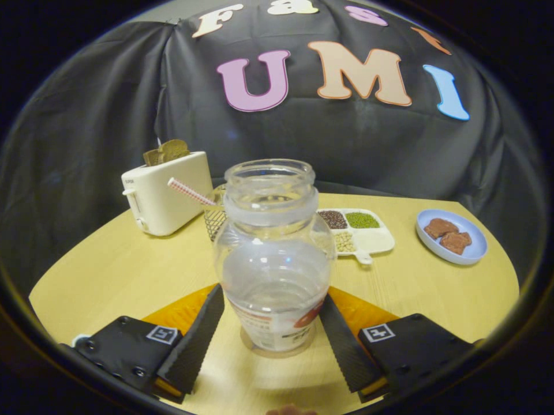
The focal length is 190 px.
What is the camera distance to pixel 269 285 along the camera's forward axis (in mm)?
80

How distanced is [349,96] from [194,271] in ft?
2.308

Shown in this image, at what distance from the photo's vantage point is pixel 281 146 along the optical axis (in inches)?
26.54

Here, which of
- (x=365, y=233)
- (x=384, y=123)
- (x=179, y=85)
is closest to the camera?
(x=365, y=233)

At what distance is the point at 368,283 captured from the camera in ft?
0.721

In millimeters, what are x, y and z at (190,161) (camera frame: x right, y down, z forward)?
(-205, -127, 404)

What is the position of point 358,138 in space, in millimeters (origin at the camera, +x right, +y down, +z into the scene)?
(274, -272, 561)

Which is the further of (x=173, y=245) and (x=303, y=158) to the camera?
(x=303, y=158)

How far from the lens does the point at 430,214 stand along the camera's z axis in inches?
13.05

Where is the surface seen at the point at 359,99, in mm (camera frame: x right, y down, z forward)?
(277, -420, 492)

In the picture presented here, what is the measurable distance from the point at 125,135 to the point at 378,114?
1.048 meters

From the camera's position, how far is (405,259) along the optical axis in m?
0.248

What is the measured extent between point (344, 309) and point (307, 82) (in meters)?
0.723

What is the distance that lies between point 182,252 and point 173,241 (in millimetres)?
51

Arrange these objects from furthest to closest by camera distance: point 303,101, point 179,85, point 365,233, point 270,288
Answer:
point 179,85, point 303,101, point 365,233, point 270,288

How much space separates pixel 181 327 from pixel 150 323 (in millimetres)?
18

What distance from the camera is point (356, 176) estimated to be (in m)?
0.621

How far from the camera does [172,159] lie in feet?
1.297

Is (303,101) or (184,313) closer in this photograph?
(184,313)

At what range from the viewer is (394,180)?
22.51 inches

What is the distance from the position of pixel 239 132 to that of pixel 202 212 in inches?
17.69

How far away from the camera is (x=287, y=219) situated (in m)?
0.076

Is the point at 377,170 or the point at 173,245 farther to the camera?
the point at 377,170
